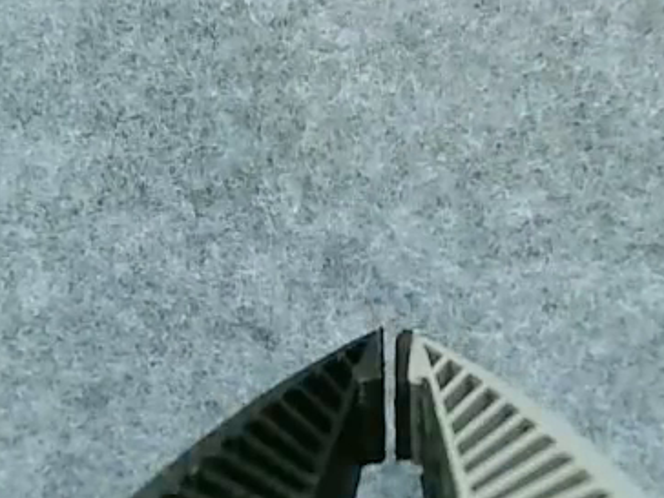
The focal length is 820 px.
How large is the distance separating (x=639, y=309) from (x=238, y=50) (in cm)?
9.1

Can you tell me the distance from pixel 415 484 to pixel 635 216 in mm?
59

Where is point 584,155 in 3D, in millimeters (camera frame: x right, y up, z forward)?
(43, 16, 138)

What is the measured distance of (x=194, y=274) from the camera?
0.535ft

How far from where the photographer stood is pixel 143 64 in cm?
17.3

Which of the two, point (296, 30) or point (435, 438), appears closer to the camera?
point (435, 438)

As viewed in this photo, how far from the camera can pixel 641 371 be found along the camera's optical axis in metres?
0.13

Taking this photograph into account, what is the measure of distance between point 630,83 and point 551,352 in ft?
0.16

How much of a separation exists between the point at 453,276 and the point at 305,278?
0.03 meters

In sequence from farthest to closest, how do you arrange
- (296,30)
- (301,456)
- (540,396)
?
(296,30), (540,396), (301,456)

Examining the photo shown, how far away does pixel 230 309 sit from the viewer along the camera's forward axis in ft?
0.52

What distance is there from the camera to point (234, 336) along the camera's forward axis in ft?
0.52

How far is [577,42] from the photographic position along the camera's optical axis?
14.1 cm

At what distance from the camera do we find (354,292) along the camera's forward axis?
0.15 meters

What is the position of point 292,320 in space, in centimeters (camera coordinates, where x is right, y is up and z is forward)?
(-0.7, -1.3, 15.4)

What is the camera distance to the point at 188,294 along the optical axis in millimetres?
163

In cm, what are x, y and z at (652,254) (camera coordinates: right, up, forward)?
(5.3, -0.1, 13.2)

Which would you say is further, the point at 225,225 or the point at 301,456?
the point at 225,225

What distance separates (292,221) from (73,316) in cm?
5.0

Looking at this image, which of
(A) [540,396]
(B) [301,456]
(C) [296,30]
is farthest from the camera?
(C) [296,30]

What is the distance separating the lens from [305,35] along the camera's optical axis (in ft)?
0.53

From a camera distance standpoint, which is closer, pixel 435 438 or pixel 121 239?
pixel 435 438
